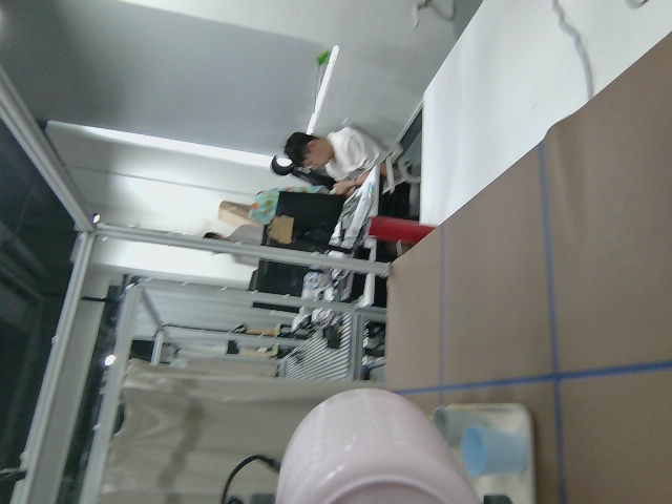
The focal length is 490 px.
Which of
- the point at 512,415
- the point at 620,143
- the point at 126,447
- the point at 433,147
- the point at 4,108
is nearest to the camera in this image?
the point at 620,143

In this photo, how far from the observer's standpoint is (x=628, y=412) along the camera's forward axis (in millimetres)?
594

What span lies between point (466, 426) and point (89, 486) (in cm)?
150.4

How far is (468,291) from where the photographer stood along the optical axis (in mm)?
1043

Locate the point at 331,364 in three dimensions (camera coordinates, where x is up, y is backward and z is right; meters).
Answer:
(-0.556, -2.360, -0.029)

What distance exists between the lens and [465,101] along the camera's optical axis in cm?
144.6

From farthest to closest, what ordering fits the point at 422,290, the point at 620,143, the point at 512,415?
the point at 422,290 → the point at 512,415 → the point at 620,143

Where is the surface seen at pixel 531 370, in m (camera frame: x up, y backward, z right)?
(-0.195, -0.789, 0.316)

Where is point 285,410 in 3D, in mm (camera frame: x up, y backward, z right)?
(-638, -1942, -208)

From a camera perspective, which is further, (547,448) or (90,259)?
(90,259)

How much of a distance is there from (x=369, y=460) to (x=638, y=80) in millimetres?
710

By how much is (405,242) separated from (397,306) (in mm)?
197

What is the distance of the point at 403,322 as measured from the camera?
1395 millimetres

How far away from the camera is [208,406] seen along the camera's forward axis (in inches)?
74.31

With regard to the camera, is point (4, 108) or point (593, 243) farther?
point (4, 108)

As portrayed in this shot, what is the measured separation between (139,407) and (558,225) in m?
1.652

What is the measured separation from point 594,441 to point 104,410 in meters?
1.702

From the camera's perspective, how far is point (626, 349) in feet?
2.004

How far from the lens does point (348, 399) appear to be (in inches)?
7.13

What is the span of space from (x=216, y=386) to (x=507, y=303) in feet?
4.452

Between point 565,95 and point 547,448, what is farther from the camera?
point 565,95

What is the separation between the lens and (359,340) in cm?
212.2

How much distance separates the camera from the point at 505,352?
2.859 ft
